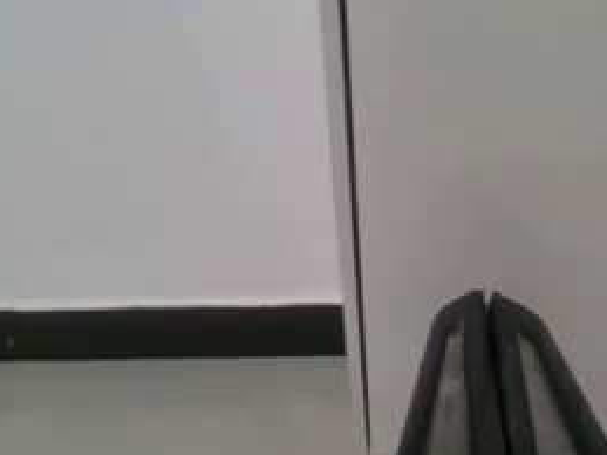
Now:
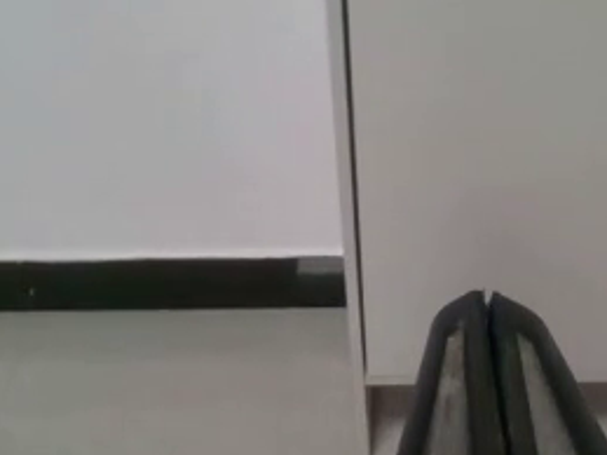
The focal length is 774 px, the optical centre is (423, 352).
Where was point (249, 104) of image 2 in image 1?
[244, 147]
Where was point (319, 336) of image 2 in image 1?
[323, 387]
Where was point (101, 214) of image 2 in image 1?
[85, 262]
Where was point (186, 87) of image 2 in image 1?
[175, 130]
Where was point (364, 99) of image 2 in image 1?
[375, 172]
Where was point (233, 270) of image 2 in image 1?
[227, 320]
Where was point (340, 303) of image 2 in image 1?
[343, 354]
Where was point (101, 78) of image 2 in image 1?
[83, 121]
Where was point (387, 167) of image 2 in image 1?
[400, 244]
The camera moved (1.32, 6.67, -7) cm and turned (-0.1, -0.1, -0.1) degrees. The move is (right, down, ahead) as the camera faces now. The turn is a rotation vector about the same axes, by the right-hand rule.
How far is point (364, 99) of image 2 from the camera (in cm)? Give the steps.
Match in image 1: (375, 172)
Lens distortion: small
With the camera's turn undone = (375, 172) rotated by (0.1, 0.1, 0.1) degrees = (377, 171)
Parallax in y = 171 − 99 = 72 px
Pixels from centre = 171 − 352 = -181 px
Depth = (focal length × move down − pixels from centre × move ahead) / parallax = (774 × 6.67 − (-181) × (-7)) / 72 = (5162.58 − 1267) / 72 = 3895.58 / 72 = 54.1 cm
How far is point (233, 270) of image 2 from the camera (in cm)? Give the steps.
Match in image 1: (227, 320)
Lens distortion: small
With the camera's turn undone = (227, 320) rotated by (0.1, 0.1, 0.1) degrees = (228, 318)
Parallax in y = 318 − 270 = 48 px
Pixels from centre = 318 − 352 = -34 px
Depth = (focal length × move down − pixels from centre × move ahead) / parallax = (774 × 6.67 − (-34) × (-7)) / 48 = (5162.58 − 238) / 48 = 4924.58 / 48 = 102.6 cm
